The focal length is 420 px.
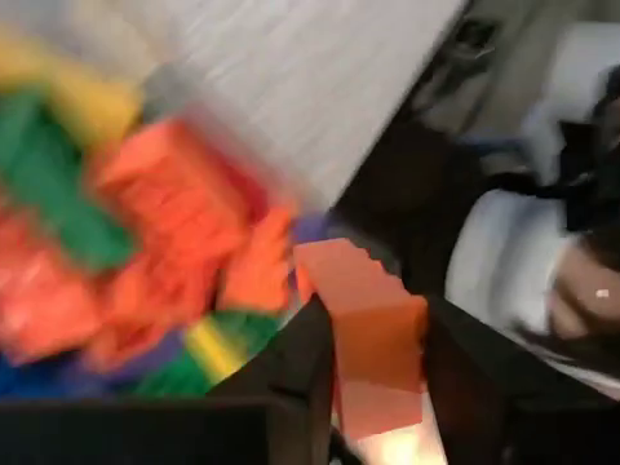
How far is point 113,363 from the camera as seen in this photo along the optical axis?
0.662ft

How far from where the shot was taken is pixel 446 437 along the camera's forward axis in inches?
3.19

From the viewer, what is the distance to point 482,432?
64mm

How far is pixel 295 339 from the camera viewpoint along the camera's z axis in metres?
0.076

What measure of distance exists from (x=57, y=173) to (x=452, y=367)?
13.2 cm

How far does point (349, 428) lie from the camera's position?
0.095m

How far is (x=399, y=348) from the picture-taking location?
3.59 inches

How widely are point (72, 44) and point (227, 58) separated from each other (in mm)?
84

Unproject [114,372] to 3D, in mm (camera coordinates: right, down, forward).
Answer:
(-102, 74, 223)

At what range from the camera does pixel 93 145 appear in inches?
6.52

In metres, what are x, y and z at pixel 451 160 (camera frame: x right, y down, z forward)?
(0.277, -0.140, 0.805)

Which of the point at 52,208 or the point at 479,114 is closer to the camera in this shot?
the point at 52,208

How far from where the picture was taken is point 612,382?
654mm

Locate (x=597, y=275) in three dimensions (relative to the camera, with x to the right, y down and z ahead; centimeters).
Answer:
(47.4, 7.1, 65.8)

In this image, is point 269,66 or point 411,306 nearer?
point 411,306

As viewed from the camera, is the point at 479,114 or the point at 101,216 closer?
the point at 101,216

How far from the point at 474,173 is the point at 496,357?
2.690 ft

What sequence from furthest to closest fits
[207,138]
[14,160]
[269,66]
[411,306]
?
1. [269,66]
2. [207,138]
3. [14,160]
4. [411,306]

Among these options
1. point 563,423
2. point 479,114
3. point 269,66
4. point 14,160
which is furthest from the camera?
point 479,114

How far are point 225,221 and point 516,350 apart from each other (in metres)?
0.142

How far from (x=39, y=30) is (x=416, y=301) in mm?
202

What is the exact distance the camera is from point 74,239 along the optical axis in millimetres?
158

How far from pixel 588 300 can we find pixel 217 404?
0.786 metres
